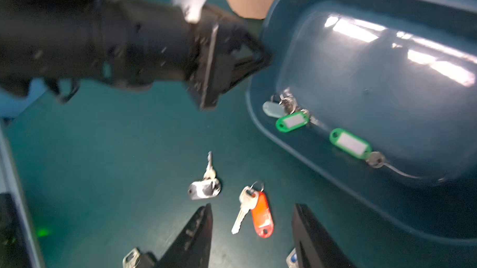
- viewer distance to the green tag near x=348, y=142: 22 centimetres
- the green tag near x=348, y=142 left-right offset: Right by 12 centimetres
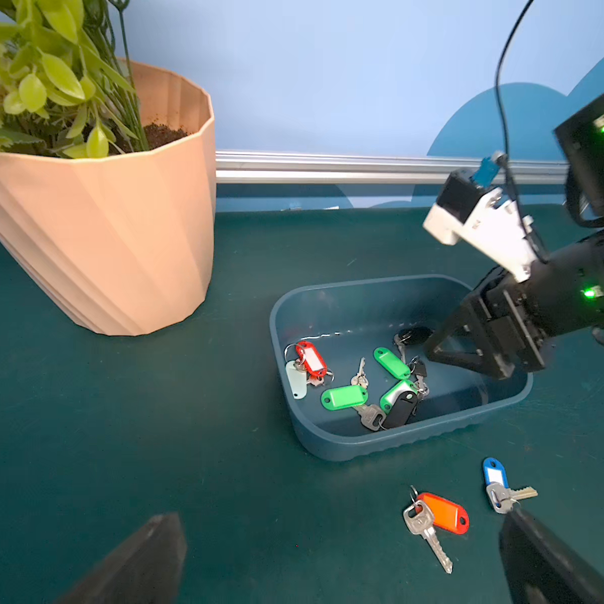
- viewer distance to the red-tagged key near x=452, y=521: 28 centimetres
- the red-tagged key near x=452, y=521 left-right offset: Right by 9 centimetres
